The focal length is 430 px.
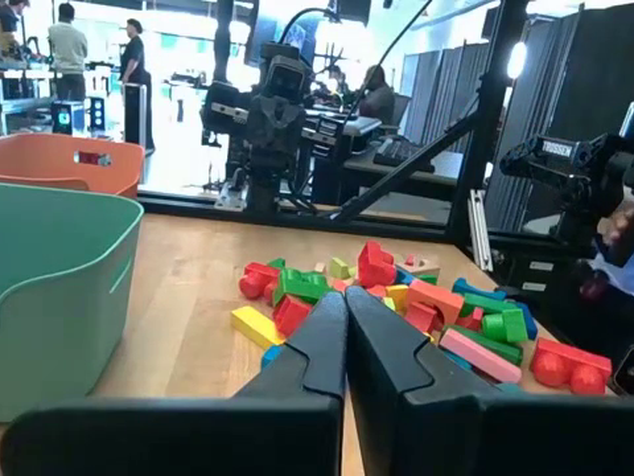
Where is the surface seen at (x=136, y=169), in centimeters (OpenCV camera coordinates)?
(-27.8, -10.5, 64.7)

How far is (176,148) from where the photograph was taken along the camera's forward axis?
3780 mm

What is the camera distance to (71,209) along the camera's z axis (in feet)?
1.301

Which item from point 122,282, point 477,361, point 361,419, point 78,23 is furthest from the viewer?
point 78,23

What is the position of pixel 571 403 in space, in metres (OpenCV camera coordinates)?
(0.021, 0.014, 0.036)

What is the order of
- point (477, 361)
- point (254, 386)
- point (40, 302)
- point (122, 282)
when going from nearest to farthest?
point (254, 386) < point (40, 302) < point (122, 282) < point (477, 361)

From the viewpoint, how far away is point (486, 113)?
2.376ft

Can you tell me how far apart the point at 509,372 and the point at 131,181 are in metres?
0.567

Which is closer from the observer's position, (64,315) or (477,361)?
(64,315)

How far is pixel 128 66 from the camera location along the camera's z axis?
11.597 ft

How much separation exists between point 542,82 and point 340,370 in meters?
2.631

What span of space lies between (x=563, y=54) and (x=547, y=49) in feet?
0.391

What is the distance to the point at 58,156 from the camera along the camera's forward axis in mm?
647

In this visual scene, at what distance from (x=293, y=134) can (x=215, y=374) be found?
0.324 m

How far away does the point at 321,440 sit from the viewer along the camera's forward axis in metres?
0.037

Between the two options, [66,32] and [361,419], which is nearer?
[361,419]

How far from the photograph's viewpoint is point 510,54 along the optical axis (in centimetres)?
70.7

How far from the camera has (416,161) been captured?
0.721m

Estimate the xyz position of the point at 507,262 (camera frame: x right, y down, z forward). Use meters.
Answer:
(0.355, 0.046, 0.811)

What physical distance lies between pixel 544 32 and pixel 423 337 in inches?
107.19

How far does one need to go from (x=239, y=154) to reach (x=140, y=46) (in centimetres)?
347.3

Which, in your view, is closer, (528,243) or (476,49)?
(528,243)

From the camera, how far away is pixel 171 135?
12.438 ft
